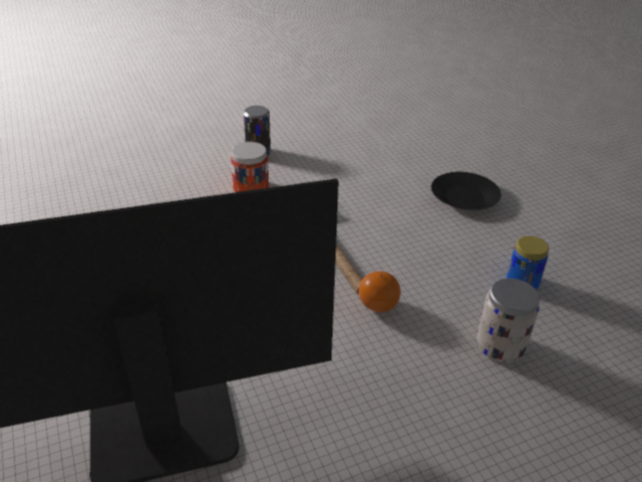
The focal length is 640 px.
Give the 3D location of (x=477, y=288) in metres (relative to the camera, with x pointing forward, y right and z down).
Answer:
(1.284, 0.314, 0.095)

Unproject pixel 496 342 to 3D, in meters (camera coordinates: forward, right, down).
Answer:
(1.106, 0.301, 0.175)

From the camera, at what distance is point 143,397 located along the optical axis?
91.1 centimetres

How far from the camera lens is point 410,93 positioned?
6.489 feet

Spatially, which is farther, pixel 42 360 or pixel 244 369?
pixel 244 369

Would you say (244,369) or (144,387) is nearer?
(144,387)

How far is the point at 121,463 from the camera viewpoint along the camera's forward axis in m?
0.95

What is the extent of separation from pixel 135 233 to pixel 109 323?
150mm

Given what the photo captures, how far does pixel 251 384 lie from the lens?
3.564 ft

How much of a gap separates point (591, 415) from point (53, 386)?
2.722ft

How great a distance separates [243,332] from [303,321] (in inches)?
3.52

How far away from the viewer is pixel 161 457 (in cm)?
96.2

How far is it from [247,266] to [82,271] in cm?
20.5

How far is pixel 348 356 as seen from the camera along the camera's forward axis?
113.7cm

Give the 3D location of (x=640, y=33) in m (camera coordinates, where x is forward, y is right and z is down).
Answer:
(2.417, 1.202, -0.779)

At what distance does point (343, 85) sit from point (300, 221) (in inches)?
50.20

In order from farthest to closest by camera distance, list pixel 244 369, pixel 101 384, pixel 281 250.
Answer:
1. pixel 244 369
2. pixel 101 384
3. pixel 281 250

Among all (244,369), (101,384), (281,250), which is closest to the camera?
(281,250)

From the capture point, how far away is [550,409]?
1056mm

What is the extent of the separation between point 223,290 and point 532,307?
0.52 metres

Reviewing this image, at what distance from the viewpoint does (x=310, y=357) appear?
99.8cm

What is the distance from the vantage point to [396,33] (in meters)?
2.38
